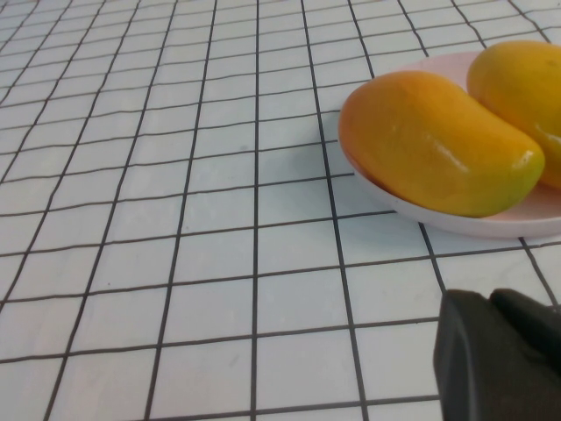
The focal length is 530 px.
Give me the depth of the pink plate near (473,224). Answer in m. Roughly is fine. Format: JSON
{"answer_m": 0.28}

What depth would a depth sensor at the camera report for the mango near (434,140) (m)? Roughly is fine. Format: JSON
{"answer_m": 0.28}

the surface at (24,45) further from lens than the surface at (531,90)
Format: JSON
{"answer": true}

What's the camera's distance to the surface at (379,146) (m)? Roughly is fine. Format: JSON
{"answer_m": 0.30}

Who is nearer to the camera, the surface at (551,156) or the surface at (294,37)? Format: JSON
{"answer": "surface at (551,156)"}

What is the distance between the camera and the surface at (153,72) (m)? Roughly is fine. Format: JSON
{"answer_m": 0.52}

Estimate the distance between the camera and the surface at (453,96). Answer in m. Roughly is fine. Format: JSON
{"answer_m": 0.29}

